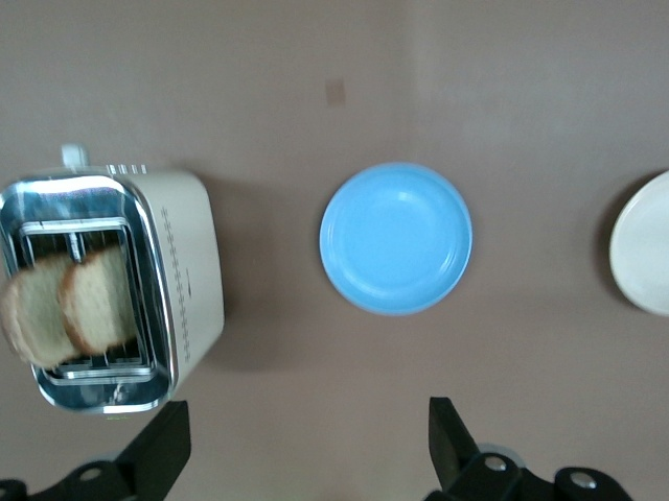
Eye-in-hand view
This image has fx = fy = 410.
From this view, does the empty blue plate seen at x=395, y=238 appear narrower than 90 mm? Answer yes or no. no
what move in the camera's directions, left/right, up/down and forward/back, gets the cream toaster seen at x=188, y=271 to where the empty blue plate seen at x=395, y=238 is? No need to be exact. right: 243 mm; up: 41 mm; forward: 94 mm
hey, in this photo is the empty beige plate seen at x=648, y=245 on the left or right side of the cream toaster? right
